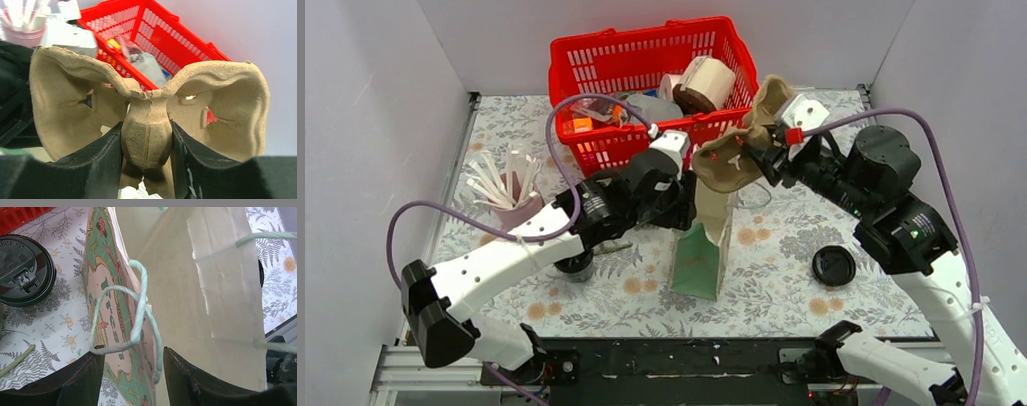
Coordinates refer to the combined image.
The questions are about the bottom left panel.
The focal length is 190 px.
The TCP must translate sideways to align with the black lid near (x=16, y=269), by 5.8 inches to the left.
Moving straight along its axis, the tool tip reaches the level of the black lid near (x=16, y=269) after 4.9 inches.
